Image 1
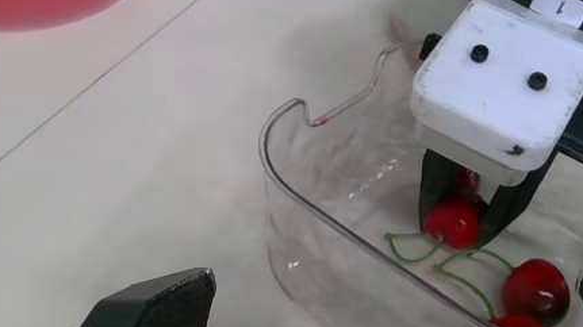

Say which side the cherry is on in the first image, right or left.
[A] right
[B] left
[A] right
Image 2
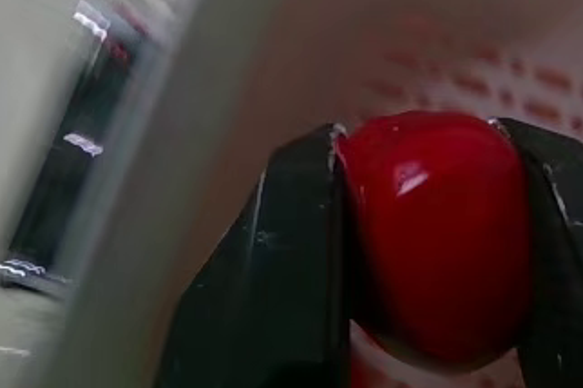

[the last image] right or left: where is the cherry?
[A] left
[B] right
[B] right
